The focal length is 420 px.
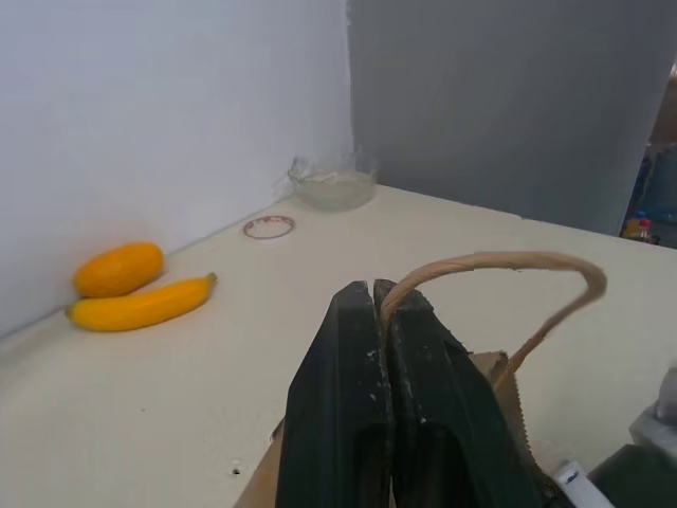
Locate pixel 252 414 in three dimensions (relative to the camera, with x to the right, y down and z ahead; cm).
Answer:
(-7.6, 14.1, 36.9)

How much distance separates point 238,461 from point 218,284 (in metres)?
0.276

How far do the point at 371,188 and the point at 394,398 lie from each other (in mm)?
728

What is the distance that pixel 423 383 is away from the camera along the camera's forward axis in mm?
61

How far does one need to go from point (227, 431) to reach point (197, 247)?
37.0 cm

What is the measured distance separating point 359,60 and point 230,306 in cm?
56.7

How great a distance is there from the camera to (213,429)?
35.8cm

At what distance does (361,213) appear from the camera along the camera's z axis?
2.390 ft

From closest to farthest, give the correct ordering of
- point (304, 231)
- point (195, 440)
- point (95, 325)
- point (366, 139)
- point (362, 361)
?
point (362, 361)
point (195, 440)
point (95, 325)
point (304, 231)
point (366, 139)

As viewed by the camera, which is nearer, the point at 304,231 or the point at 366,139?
the point at 304,231

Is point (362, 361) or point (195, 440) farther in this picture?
point (195, 440)

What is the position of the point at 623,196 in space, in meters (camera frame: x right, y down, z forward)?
(0.470, -0.099, 0.673)

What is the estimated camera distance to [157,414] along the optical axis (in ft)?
1.240

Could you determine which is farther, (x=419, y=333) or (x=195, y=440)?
(x=195, y=440)

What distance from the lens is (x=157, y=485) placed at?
318 millimetres

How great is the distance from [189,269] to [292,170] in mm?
294

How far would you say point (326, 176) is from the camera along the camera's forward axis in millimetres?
830

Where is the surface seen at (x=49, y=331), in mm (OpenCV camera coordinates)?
(-352, 92, 500)

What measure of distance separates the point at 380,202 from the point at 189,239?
335mm

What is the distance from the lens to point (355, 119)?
87.7 cm

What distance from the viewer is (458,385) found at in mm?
61

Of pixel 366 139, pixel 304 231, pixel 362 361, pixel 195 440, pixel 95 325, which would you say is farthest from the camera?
pixel 366 139

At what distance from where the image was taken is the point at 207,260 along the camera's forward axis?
0.619 meters
